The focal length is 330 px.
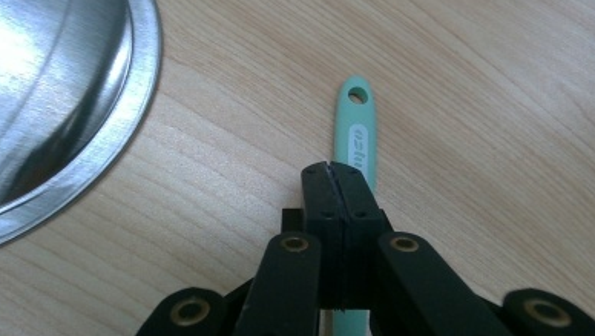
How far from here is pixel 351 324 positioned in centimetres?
8.8

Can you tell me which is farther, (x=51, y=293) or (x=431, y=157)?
(x=431, y=157)

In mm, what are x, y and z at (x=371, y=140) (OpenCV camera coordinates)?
(27, -10, 122)

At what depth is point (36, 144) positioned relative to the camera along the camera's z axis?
10.8 centimetres

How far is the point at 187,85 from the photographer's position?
0.123 meters

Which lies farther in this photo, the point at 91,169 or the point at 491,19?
the point at 491,19

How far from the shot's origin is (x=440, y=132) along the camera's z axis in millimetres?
132

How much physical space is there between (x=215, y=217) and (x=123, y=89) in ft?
0.181

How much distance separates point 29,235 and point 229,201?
0.061 m

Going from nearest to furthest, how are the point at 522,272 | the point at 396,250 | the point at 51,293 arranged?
the point at 396,250
the point at 51,293
the point at 522,272

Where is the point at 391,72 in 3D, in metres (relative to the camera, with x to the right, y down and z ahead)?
(0.039, -0.039, 0.136)

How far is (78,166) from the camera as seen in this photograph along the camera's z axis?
10.8 centimetres

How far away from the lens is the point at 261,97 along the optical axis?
12.5 cm

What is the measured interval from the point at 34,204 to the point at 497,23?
19.6cm

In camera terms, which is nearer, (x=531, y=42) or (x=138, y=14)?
(x=138, y=14)

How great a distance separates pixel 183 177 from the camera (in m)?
0.114

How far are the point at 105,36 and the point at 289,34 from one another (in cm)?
6.8

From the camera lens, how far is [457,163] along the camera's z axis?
12.9 cm

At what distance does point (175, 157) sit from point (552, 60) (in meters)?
0.168

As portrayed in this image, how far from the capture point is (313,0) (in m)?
0.140

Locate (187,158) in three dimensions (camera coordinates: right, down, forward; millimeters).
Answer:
(-38, -3, 116)

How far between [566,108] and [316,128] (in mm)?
113

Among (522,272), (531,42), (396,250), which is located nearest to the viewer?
(396,250)
